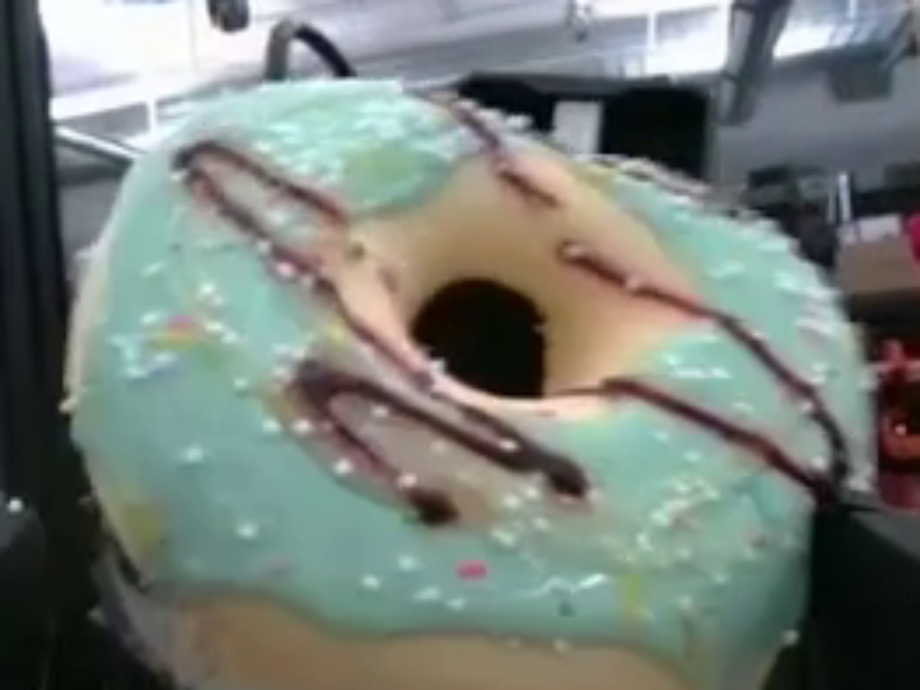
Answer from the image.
camera-to-icing distance	9.6 centimetres.
physical length of the icing	7.7 centimetres.
